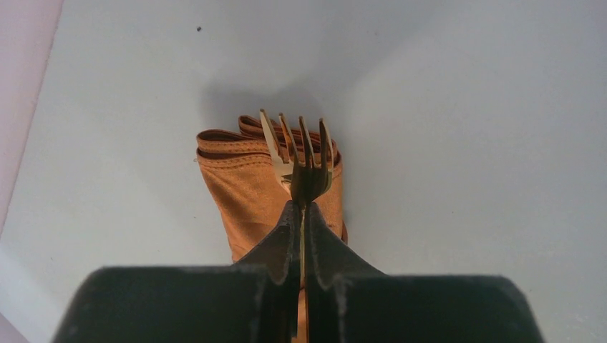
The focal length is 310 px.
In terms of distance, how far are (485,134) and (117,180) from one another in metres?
0.291

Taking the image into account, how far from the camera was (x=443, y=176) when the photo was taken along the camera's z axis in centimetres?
15.7

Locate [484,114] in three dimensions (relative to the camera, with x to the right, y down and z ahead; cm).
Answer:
(8.0, -2.6, 13.7)

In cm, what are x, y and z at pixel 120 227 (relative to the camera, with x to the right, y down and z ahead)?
(-19.0, 5.7, 31.3)

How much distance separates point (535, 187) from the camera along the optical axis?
14.1cm

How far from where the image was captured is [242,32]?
168 millimetres

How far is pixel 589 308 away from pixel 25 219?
580 millimetres

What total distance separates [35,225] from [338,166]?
1.473 ft

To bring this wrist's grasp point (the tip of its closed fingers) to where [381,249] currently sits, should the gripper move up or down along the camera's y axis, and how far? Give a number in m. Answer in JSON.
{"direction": "down", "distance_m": 0.031}

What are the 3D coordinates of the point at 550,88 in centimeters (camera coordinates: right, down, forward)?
(9.9, -3.4, 12.4)

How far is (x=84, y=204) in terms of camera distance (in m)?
0.324

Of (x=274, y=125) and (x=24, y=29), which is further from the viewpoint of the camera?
(x=24, y=29)

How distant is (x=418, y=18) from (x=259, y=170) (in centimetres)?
10.7

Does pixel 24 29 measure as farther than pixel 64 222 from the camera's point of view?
No

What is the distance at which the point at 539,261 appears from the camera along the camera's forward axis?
15.5cm

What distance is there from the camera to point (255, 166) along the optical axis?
172 millimetres

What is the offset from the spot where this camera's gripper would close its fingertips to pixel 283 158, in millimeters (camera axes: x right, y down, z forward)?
(-10, -23, 8)

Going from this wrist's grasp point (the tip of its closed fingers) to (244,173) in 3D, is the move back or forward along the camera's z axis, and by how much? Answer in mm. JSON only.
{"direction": "forward", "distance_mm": 25}

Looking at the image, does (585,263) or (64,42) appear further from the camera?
(64,42)

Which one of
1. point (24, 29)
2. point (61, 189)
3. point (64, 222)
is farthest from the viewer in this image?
point (64, 222)

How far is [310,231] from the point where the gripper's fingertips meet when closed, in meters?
0.045

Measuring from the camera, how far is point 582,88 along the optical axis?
4.70 inches

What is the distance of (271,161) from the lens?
16.8 cm

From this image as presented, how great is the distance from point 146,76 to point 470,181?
0.696 ft

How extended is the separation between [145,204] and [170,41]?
153mm

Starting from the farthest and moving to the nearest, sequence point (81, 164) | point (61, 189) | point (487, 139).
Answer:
1. point (61, 189)
2. point (81, 164)
3. point (487, 139)

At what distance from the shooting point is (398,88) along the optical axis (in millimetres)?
148
